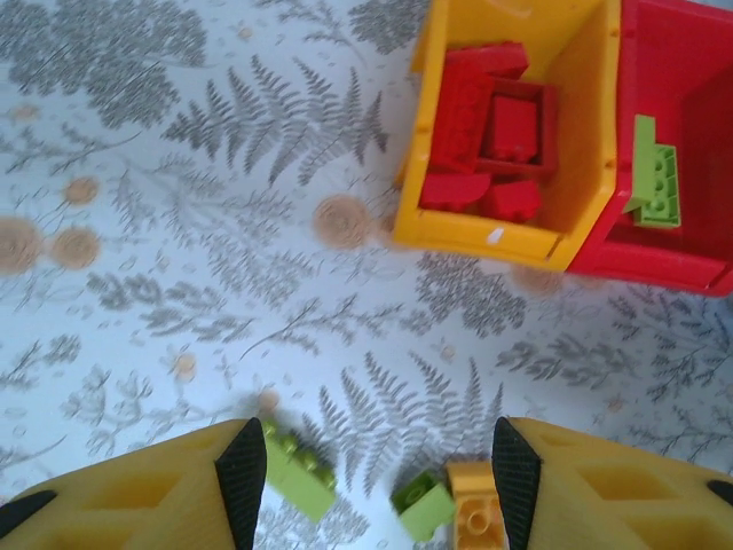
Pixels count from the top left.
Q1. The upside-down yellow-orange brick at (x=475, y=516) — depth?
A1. 0.274 meters

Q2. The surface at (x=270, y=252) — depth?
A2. 0.305 meters

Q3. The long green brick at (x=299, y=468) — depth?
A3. 0.255 meters

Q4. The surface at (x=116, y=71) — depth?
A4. 0.311 meters

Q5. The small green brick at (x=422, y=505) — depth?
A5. 0.260 meters

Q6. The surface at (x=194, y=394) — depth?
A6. 0.284 meters

